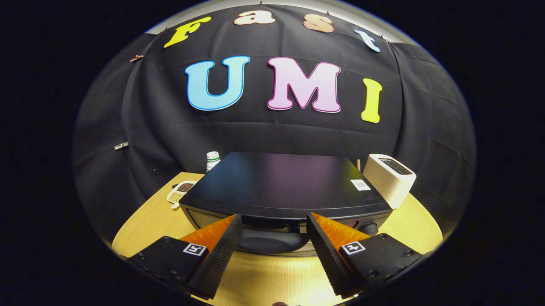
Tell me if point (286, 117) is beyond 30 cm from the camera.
Yes.
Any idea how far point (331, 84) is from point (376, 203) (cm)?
66.6 cm.
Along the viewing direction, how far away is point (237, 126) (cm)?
63.4 cm.
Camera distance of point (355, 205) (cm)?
16.9 cm.
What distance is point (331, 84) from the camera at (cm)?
57.2 cm.
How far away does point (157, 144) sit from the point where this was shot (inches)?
21.9 in.
